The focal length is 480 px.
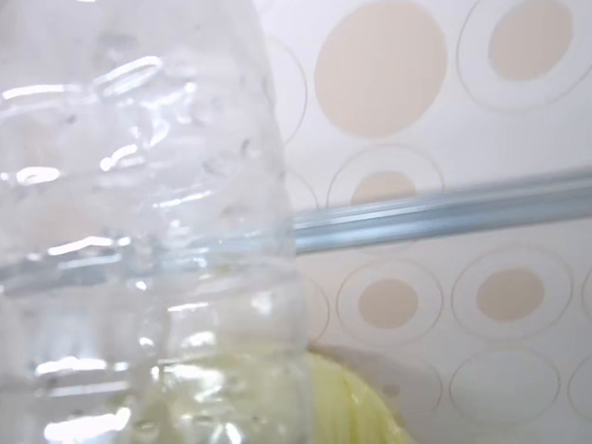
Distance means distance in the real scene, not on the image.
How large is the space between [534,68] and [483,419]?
0.356 meters

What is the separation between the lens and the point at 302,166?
0.473 metres

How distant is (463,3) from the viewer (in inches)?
16.82

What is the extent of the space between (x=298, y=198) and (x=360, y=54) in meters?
0.131

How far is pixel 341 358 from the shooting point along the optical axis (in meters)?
0.563

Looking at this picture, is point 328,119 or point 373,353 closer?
point 328,119

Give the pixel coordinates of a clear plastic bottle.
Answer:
(127, 273)

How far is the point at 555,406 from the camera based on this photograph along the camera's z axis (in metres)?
0.582

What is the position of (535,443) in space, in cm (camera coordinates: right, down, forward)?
(26.0, 23.6, 60.2)

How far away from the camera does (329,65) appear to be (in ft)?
1.443

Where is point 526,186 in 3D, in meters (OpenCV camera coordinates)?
(0.186, -0.026, 0.463)

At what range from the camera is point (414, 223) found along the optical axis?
18.28 inches

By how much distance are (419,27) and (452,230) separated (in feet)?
0.538

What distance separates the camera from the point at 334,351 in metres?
0.558

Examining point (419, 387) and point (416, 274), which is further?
point (419, 387)

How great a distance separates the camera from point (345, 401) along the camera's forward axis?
0.489 m

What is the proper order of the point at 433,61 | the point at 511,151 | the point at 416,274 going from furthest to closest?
1. the point at 416,274
2. the point at 511,151
3. the point at 433,61

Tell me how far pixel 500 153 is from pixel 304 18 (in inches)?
8.03
